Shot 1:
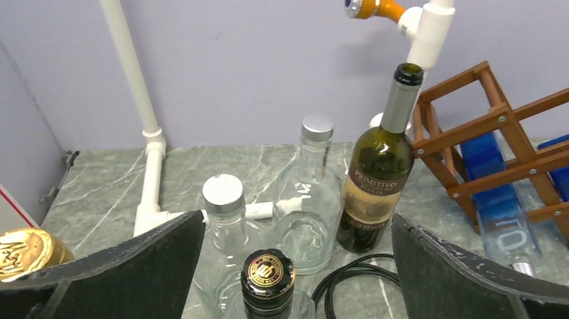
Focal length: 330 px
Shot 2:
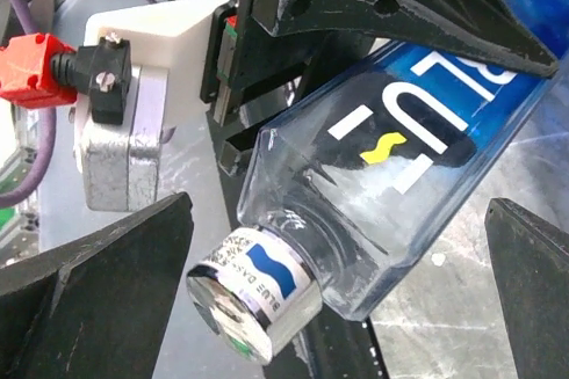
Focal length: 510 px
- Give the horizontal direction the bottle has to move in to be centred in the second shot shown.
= left
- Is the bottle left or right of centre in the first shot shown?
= right
